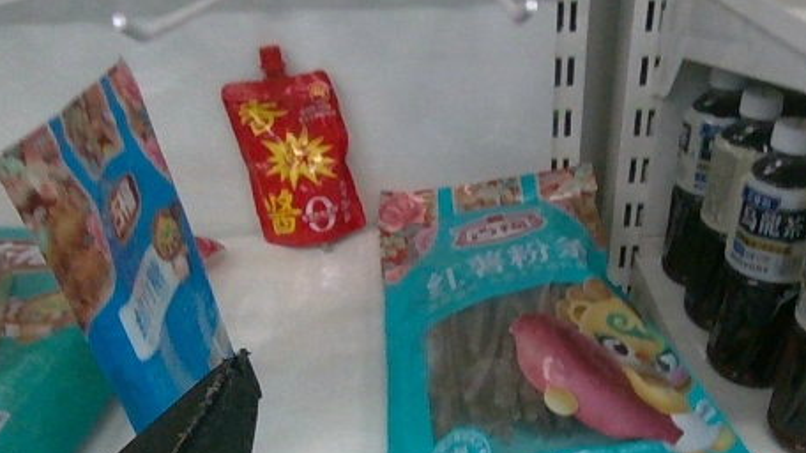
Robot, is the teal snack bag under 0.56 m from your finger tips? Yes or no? Yes.
